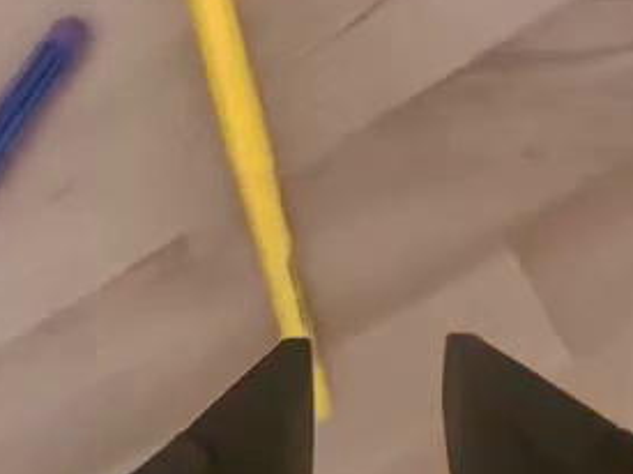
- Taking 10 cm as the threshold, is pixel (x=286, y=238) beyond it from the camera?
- Yes.
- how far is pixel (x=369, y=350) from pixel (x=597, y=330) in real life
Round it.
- 7 cm.
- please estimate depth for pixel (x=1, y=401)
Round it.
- 22 cm.
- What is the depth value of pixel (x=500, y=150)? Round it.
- 21 cm.
